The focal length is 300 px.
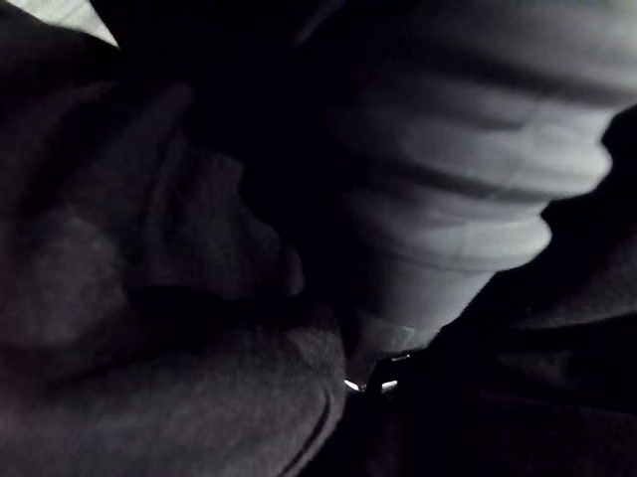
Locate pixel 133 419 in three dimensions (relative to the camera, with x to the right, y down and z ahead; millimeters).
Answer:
(-47, 42, 73)

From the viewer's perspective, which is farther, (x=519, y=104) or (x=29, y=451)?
(x=519, y=104)

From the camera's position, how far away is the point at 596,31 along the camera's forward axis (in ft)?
0.23

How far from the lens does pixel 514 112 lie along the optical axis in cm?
8.6

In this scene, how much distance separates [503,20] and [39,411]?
13.9cm

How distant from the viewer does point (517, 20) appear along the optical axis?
7.1cm

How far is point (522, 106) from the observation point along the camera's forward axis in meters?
0.08

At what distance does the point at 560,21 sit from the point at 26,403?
15.0cm

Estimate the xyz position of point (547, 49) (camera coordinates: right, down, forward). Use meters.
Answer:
(0.054, -0.049, 0.073)

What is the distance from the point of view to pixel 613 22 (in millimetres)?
70

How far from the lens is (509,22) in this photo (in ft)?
0.23

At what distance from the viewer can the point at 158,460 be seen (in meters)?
0.07

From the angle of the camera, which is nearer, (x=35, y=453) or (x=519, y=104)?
(x=35, y=453)

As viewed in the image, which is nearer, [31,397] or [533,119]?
[31,397]

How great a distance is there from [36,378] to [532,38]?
0.14m

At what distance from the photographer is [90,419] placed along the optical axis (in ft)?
0.23

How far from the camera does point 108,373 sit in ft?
0.26

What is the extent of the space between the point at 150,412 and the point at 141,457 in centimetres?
1.0

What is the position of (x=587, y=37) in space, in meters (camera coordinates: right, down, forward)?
(0.063, -0.051, 0.071)

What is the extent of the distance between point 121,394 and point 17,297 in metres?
0.04
